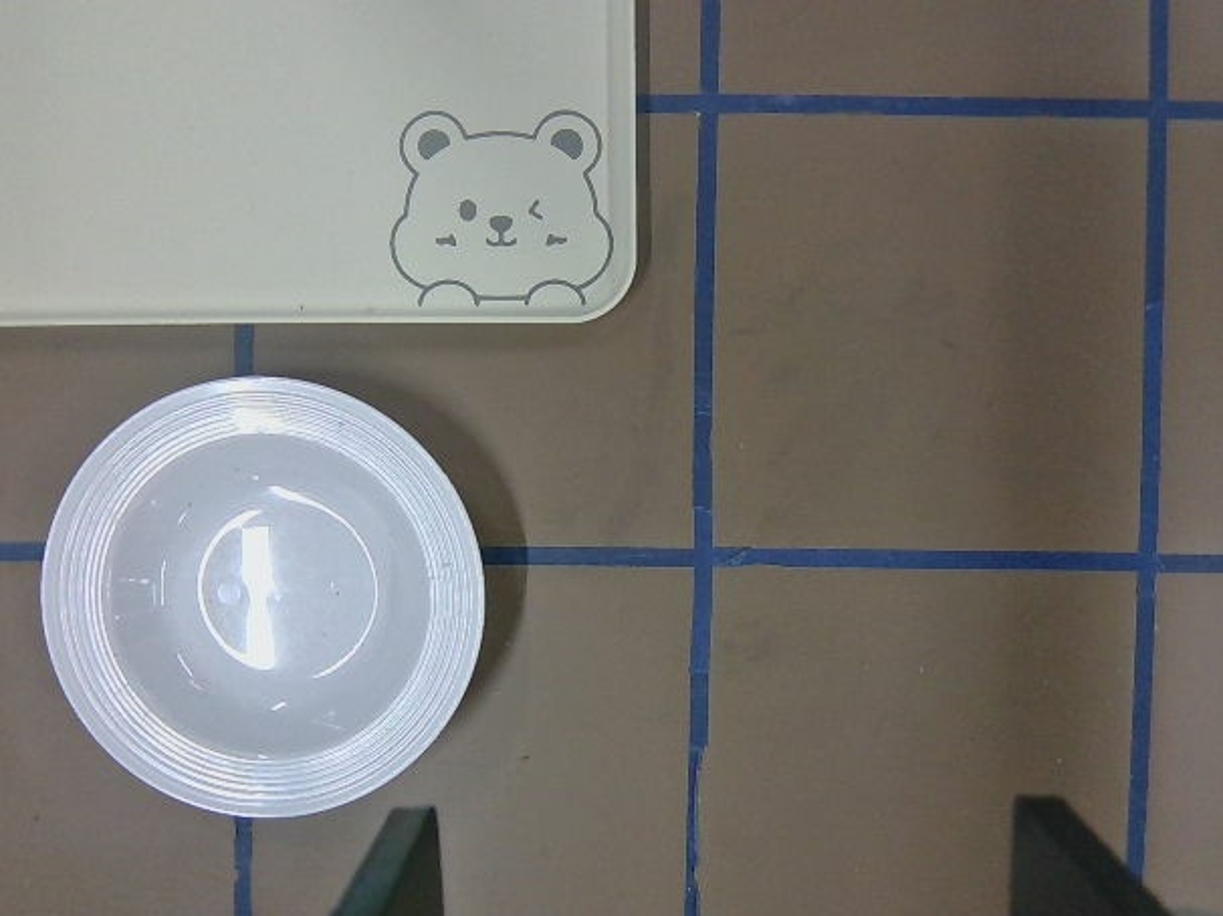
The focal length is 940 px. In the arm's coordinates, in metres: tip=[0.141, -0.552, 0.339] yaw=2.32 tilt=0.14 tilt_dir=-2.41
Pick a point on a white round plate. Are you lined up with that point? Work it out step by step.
White round plate: at (263, 584)
Where the gripper would land: (675, 608)
Offset right in the picture: about -0.219 m
Offset up in the picture: about 0.020 m
Picture right, in the arm's axes = (cos(yaw), sin(yaw)) = (cos(2.32), sin(2.32)) = (-0.681, 0.732)
Picture up, in the arm's axes = (-sin(yaw), cos(yaw)) = (-0.732, -0.681)
Move = offset right * picture right + offset up * picture up = -0.219 * (-0.681, 0.732) + 0.020 * (-0.732, -0.681) = (0.134, -0.174) m
Target = tip + move = (0.141, -0.552) + (0.134, -0.174) = (0.275, -0.726) m
Distance to move = sqrt(0.134^2 + (-0.174)^2) = 0.220 m
Lined up (within 0.02 m)? 0.220 >= 0.02, so no
